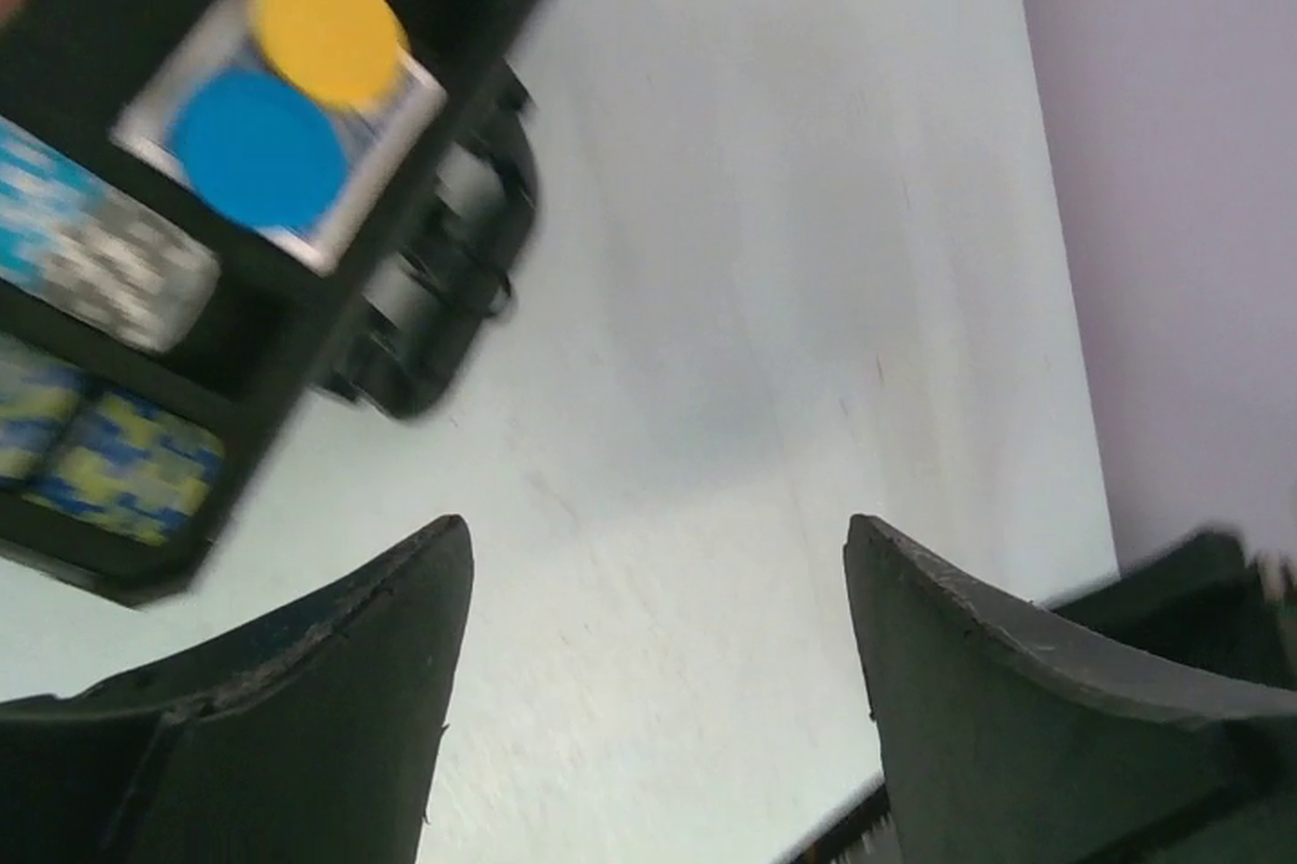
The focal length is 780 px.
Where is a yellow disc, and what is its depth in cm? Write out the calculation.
Location: (332, 40)
Edge pixels: (266, 55), (399, 55)
Size in the image = 399 - 266 = 133 px
True size: about 4.6 cm
Depth = focal length * true size / size in the image = 780 * 4.6 / 133 = 27.0 cm
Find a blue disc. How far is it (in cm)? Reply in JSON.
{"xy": [253, 136], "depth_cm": 24.9}
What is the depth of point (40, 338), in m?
0.222
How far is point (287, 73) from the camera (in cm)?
25.5
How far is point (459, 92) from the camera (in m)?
0.305
